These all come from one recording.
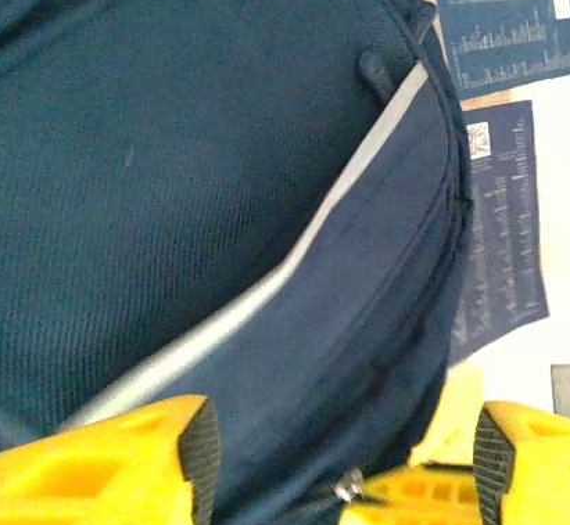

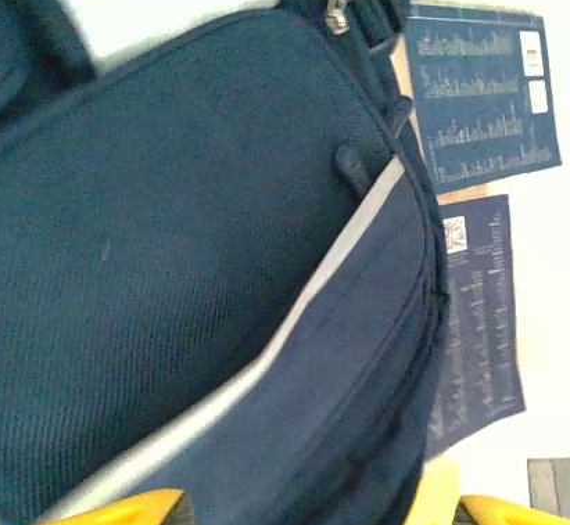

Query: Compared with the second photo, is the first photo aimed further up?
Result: no
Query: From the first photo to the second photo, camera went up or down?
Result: up
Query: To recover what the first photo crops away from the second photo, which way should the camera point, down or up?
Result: up
